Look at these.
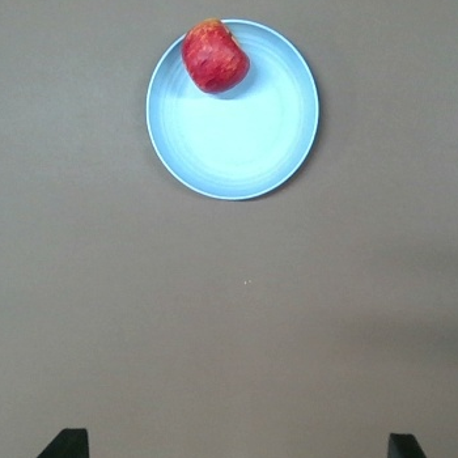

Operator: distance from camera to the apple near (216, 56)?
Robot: 0.523 meters
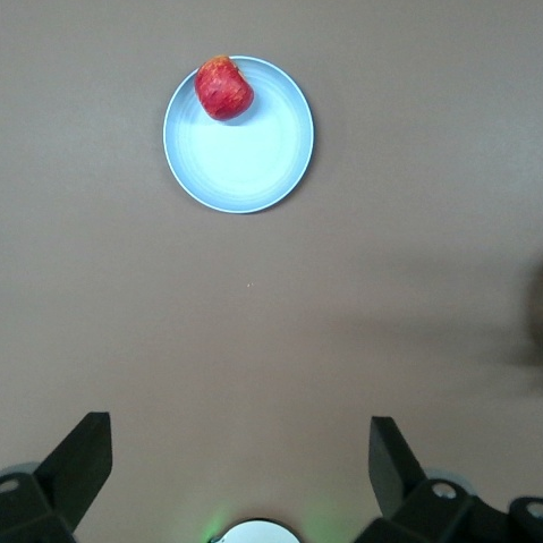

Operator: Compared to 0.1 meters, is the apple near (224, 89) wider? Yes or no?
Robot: No
